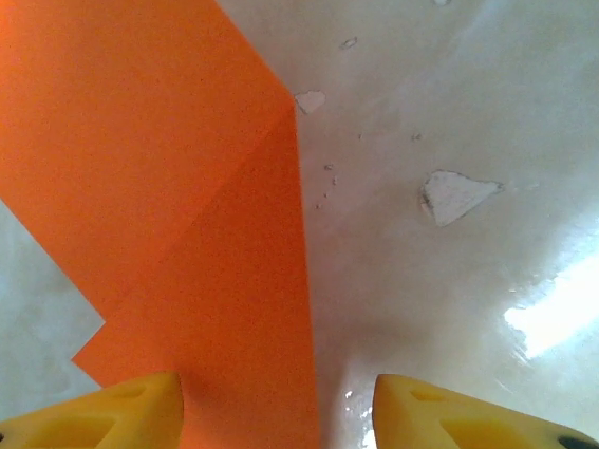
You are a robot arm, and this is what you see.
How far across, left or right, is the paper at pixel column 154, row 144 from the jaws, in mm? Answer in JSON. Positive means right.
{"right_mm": -36}
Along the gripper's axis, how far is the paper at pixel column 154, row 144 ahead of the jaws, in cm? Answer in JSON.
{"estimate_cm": 5.3}
